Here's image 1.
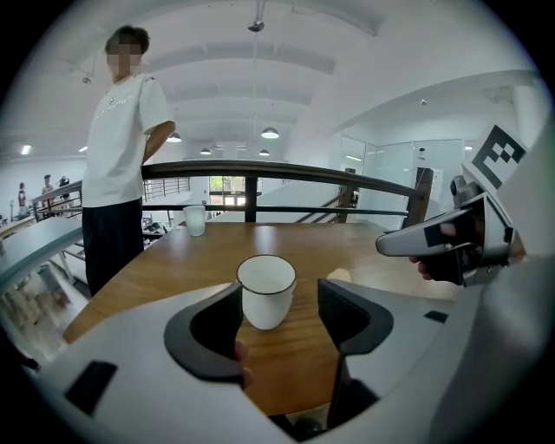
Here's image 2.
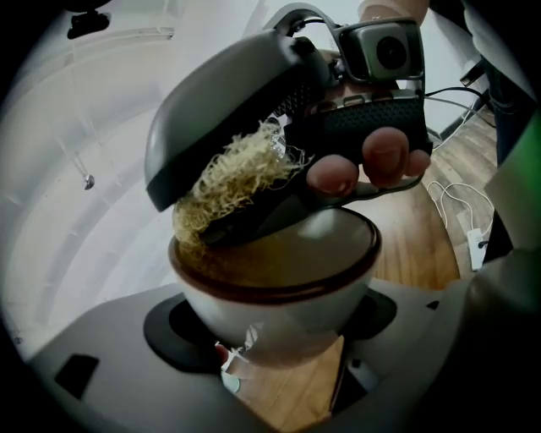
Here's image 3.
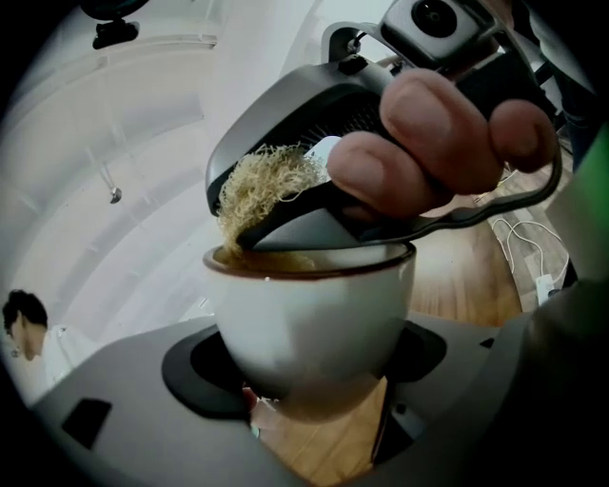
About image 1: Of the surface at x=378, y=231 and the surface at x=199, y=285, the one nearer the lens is the surface at x=199, y=285.
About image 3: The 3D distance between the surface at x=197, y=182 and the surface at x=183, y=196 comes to 458 mm.
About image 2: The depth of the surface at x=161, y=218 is 3042 mm.
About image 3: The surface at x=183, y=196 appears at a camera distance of 2522 mm.
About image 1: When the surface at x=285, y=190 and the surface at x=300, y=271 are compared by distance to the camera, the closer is the surface at x=300, y=271.
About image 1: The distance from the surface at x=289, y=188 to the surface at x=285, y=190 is 68 mm.
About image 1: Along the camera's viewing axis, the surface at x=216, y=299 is 55 mm out.
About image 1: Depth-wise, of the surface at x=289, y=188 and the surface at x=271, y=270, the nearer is the surface at x=271, y=270.
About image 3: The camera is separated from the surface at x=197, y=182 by 2690 mm.
